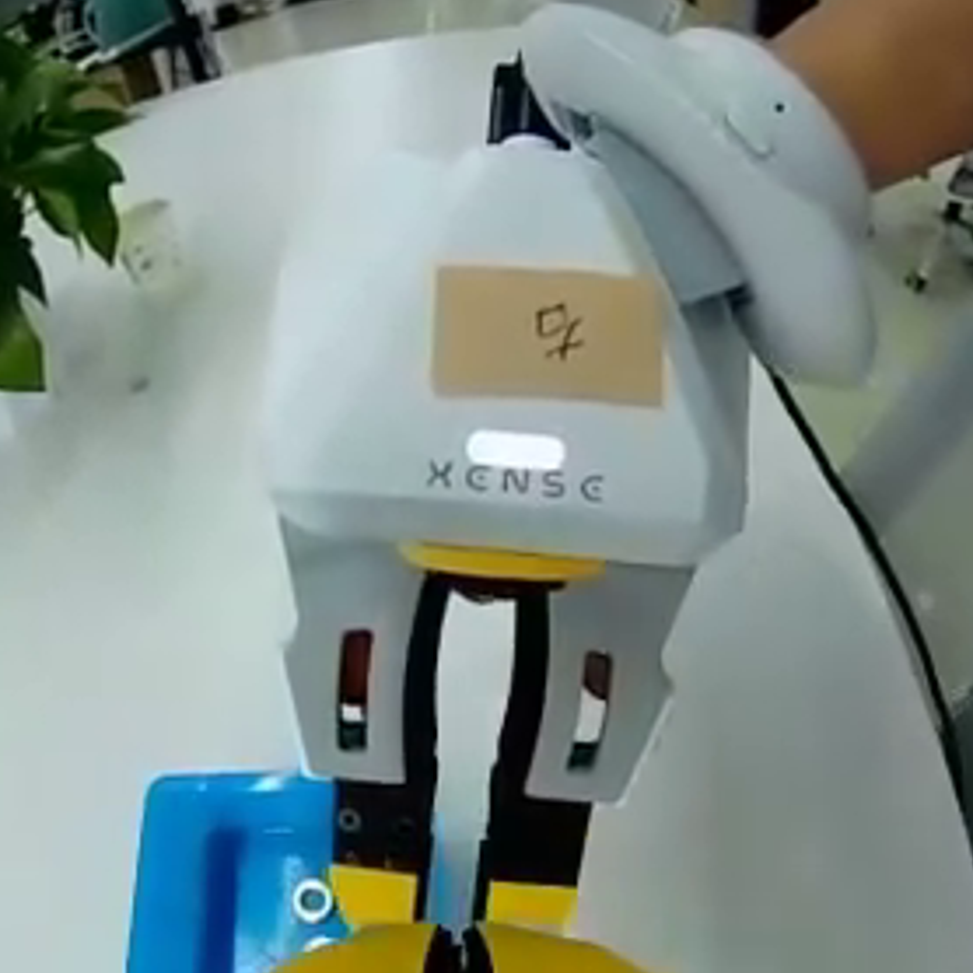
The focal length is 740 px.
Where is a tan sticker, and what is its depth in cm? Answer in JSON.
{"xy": [551, 334], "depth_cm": 8.0}
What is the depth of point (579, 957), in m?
0.098
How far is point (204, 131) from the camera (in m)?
0.990
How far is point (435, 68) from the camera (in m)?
1.047
